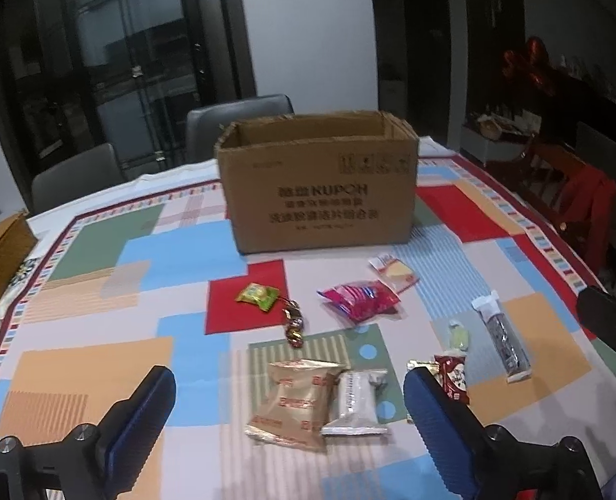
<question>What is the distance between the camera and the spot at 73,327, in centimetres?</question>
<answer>32.0 centimeters from the camera.</answer>
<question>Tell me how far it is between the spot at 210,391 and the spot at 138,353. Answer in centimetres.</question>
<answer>Around 10.5 centimeters.</answer>
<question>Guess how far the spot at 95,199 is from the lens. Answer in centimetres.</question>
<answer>69.4 centimeters, roughly.</answer>
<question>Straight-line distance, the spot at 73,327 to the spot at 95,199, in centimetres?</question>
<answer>Roughly 52.1 centimeters.</answer>
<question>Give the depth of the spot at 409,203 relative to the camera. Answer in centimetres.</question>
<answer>Maybe 36.3 centimeters.</answer>
